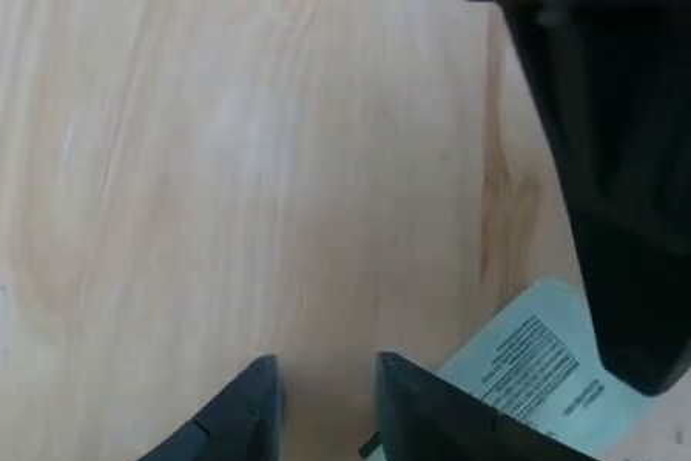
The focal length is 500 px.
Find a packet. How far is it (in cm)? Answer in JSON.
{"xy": [535, 375], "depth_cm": 10.4}
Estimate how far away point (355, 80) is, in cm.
11.8
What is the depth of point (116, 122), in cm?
11.5
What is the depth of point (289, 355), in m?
0.106
